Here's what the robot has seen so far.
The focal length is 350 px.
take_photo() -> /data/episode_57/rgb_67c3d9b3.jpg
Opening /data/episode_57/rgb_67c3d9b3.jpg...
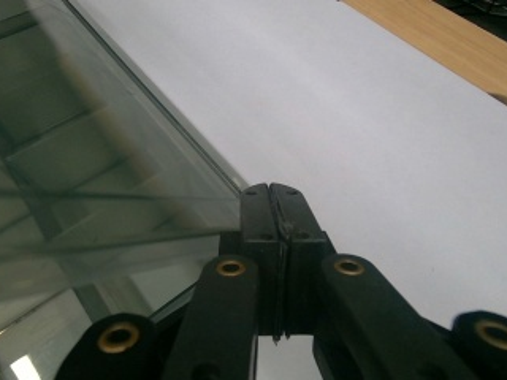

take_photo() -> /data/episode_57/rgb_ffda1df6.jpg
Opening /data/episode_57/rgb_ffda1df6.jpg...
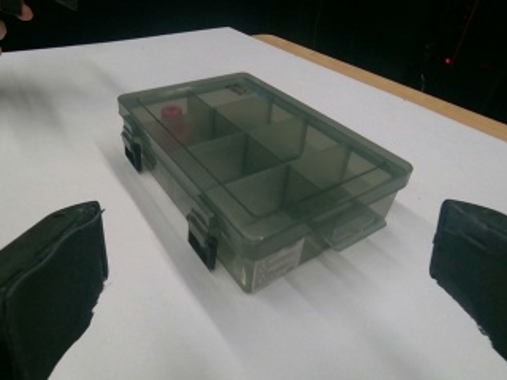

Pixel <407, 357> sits 176 mm from the camera.
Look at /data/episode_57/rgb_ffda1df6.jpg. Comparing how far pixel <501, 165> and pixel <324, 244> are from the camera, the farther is pixel <501, 165>.
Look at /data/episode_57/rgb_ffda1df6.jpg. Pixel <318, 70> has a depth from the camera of 510 mm.
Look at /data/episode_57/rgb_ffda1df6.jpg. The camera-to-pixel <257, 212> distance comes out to 181 mm.
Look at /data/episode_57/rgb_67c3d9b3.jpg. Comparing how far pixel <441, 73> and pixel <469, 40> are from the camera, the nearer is pixel <441, 73>.
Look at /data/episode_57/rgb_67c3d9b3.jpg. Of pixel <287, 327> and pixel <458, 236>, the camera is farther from pixel <458, 236>.
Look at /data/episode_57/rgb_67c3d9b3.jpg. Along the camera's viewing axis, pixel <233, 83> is 237 mm out.
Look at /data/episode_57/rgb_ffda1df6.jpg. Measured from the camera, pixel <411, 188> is 291 mm away.
